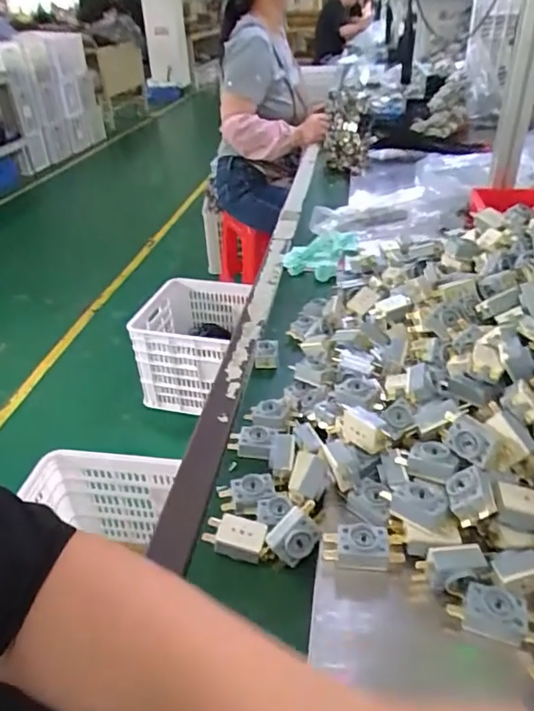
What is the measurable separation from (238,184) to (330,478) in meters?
1.70

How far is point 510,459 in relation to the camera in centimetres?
40.5

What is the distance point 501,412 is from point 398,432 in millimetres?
87

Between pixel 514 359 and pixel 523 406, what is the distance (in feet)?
0.17

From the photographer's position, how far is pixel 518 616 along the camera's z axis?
33.9 centimetres

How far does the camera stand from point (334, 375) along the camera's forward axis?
22.32 inches

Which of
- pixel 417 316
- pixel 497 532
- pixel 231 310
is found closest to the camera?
pixel 497 532

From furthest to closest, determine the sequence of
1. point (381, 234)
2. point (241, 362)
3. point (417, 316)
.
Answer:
point (381, 234) → point (241, 362) → point (417, 316)

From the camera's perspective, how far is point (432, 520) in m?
0.38

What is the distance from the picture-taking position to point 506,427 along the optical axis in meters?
0.41

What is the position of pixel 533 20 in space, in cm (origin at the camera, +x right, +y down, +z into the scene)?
(42.5, -53.5, 83.4)

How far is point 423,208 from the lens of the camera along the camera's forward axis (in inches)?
40.51

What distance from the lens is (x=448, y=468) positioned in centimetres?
41.1

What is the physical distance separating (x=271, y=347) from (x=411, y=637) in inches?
14.25

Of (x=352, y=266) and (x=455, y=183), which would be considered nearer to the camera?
(x=352, y=266)

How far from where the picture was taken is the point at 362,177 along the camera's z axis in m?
1.33

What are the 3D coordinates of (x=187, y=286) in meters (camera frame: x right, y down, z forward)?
(-0.303, -0.263, 2.004)

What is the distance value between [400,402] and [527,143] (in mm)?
869

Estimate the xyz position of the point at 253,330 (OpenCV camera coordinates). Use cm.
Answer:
(-1.9, -3.5, 71.6)

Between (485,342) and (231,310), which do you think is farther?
(231,310)

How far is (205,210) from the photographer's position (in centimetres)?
268.0

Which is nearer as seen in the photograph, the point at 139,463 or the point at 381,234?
the point at 381,234

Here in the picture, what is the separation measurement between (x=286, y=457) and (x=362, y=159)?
113.4cm
